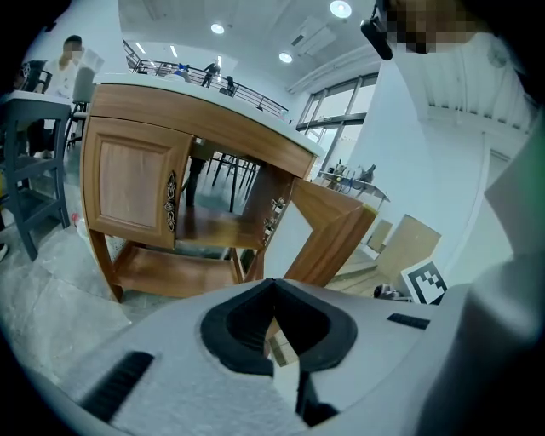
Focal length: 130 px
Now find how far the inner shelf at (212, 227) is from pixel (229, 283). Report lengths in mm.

Around 310 millimeters

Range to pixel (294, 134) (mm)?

Around 269 millimeters

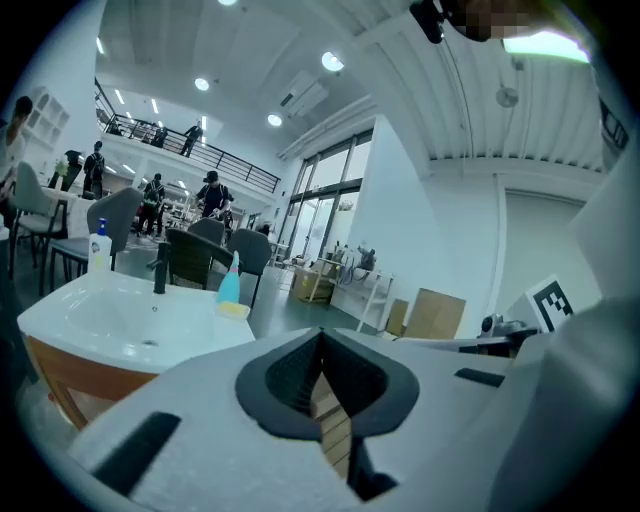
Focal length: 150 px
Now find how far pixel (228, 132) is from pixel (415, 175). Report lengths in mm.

Around 6709 millimeters

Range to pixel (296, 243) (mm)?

Around 4633 millimeters

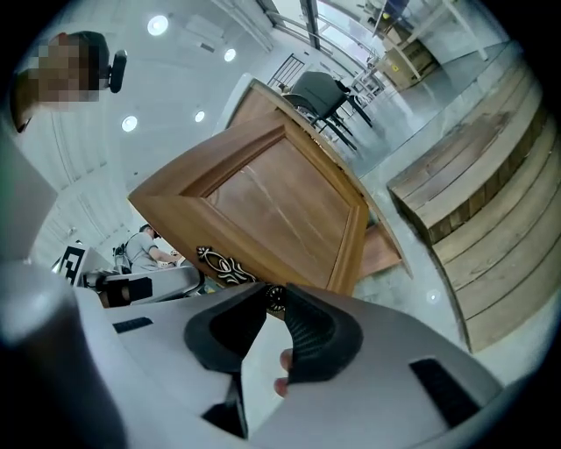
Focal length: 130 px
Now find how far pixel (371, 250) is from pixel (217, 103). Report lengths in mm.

Around 7887 millimeters

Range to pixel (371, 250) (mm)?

Around 456 millimeters

